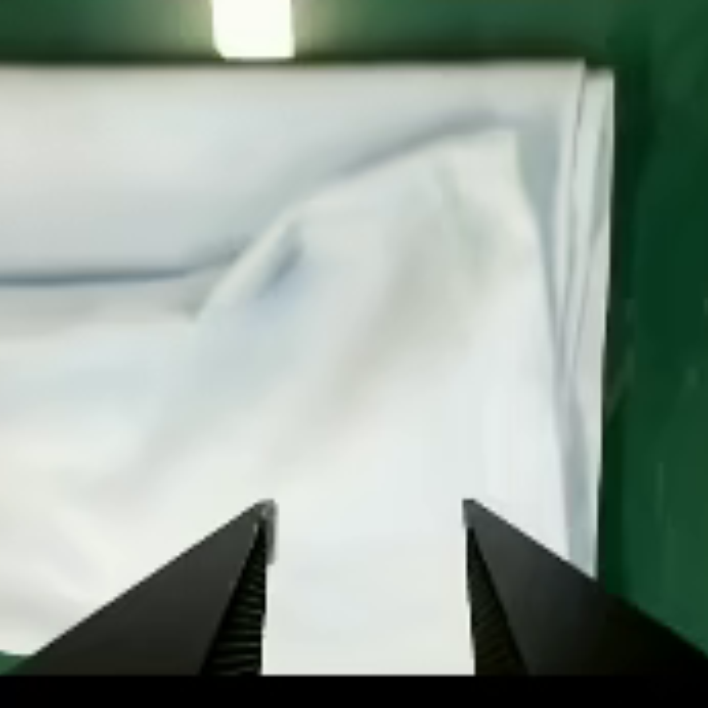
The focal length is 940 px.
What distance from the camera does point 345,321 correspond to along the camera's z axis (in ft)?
0.816

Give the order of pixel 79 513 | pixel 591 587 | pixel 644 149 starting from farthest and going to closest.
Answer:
pixel 79 513
pixel 644 149
pixel 591 587

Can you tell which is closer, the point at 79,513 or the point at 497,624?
the point at 497,624

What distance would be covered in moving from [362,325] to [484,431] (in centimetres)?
4.4

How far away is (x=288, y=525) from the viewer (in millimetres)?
279

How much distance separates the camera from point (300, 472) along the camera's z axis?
271mm

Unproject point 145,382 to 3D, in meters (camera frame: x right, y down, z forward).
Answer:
(-0.061, 0.008, 0.272)

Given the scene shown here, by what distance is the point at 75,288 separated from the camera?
0.265m

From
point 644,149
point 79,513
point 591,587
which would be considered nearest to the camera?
point 591,587

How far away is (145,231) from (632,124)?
0.126m

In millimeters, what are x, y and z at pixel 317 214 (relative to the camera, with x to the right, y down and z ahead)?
(-9, -35, 238)

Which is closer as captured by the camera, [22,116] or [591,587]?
[591,587]

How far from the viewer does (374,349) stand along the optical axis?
9.86 inches

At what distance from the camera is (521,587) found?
0.418ft

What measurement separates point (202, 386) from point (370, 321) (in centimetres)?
5.5

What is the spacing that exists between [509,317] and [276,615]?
0.414 ft

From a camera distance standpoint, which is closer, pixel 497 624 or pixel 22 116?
pixel 497 624

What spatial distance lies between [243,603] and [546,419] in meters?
0.125

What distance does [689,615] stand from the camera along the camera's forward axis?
0.261m

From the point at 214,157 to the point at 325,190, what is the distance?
3.0 cm

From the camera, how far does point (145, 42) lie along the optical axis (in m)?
0.233

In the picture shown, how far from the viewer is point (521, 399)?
0.802 feet

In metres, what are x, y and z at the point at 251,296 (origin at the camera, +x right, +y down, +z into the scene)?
(-0.028, -0.015, 0.252)
